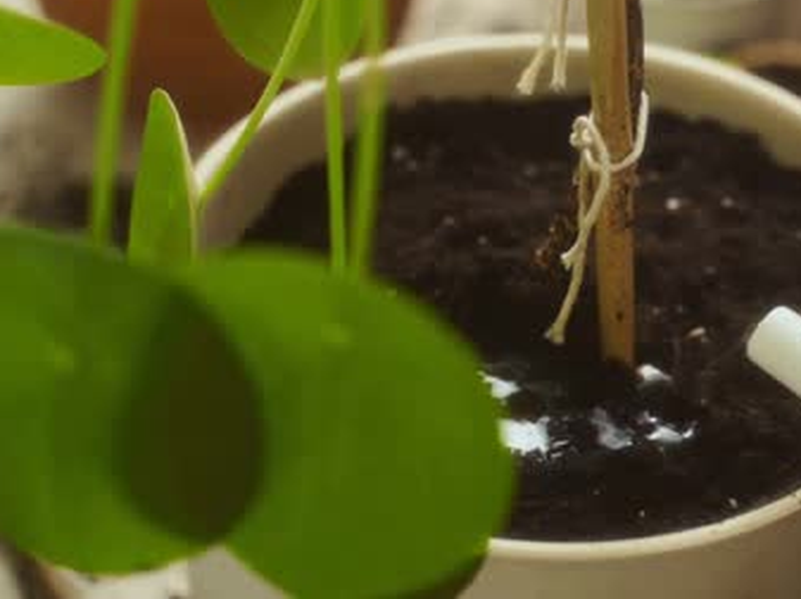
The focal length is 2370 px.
[request] Between the green round leaf seen at (162,191) and the plant stem seen at (124,36), what's the distance?
A) 5.2 inches B) 1.1 inches C) 2.4 inches D) 0.5 inches
[reply] B
[request] distance camera the plant stem seen at (124,36)
A) 15.9 inches B) 25.4 inches
[reply] A
[request] What's the depth of the green round leaf seen at (162,191) in this frame?
A) 26.0 inches B) 16.2 inches
[reply] B
